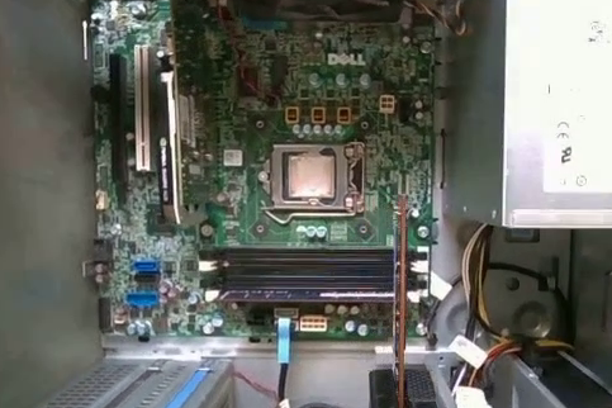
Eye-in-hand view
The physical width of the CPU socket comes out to 2.0 inches.
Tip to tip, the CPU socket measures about 2.8 inches.
